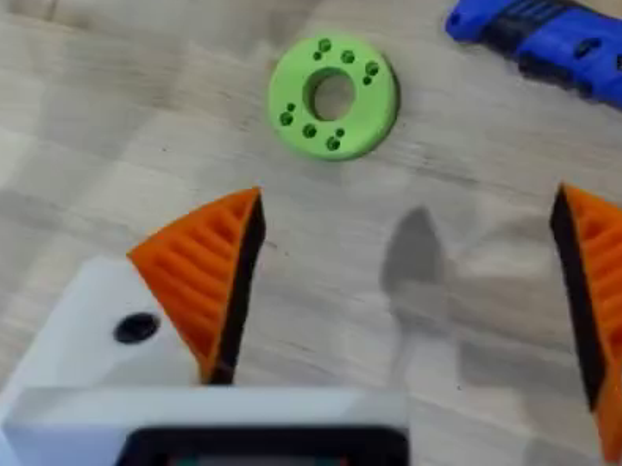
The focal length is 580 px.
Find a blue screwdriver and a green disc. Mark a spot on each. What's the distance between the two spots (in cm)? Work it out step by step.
Blue screwdriver: at (588, 51), depth ≈ 35.1 cm
Green disc: at (325, 55), depth ≈ 39.8 cm
Difference in the image plane ≈ 16.6 cm
Depth difference = 39.8 - 35.1 = 4.7 cm
Straight-line distance = √(difference in the image plane² + depth difference²) = √(16.6² + 4.7²) = 17.3 cm
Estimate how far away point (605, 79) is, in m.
0.349
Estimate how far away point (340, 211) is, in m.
0.408
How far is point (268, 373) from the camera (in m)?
0.406
